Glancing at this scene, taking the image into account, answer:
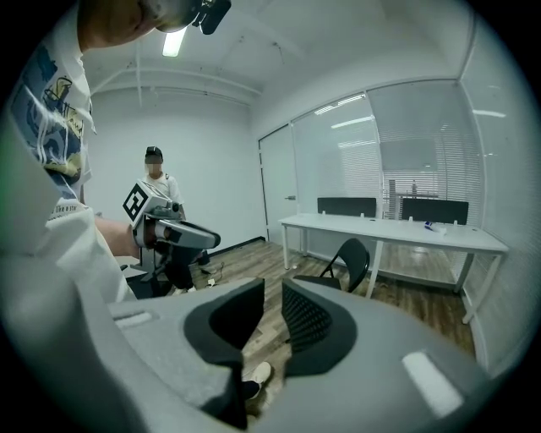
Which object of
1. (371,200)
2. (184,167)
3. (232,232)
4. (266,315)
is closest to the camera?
(266,315)

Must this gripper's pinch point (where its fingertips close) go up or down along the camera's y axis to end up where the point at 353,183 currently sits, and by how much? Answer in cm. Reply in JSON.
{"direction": "up", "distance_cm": 44.8}

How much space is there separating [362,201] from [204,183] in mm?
2531

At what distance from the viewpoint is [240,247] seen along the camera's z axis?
277.1 cm

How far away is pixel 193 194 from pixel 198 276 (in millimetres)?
1407

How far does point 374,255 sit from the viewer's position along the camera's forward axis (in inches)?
52.93

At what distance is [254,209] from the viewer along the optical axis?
114.77 inches

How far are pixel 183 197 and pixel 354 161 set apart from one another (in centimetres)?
267.6

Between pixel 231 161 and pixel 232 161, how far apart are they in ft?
0.086

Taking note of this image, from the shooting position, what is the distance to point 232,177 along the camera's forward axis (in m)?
2.533

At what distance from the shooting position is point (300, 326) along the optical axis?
3.01 inches

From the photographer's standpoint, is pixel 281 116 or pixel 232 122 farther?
pixel 232 122

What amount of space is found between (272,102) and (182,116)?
179.3cm

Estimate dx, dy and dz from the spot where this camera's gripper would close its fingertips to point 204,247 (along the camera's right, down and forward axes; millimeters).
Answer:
(-106, 2, 93)

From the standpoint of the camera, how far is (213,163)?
2253 millimetres

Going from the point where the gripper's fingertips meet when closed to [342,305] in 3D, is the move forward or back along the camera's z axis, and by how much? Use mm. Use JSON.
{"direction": "back", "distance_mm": 47}

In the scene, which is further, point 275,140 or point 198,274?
point 275,140

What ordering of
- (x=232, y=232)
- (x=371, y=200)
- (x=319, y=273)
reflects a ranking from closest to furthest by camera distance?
(x=371, y=200)
(x=319, y=273)
(x=232, y=232)

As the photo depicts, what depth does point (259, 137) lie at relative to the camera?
2.563 meters

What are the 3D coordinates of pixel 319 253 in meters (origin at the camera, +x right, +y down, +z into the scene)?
(0.817, 0.635, 2.000)

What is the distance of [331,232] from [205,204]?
7.048 feet

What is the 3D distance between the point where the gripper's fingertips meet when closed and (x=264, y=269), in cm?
194.3

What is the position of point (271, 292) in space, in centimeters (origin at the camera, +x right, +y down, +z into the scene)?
(0.9, 91.8, 138.2)

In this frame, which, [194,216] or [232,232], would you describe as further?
[232,232]

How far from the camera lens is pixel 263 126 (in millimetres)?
2427

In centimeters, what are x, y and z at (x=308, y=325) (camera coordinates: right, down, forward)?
(2.6, 7.5, 6.9)

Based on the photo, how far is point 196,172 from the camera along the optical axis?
207.1 centimetres
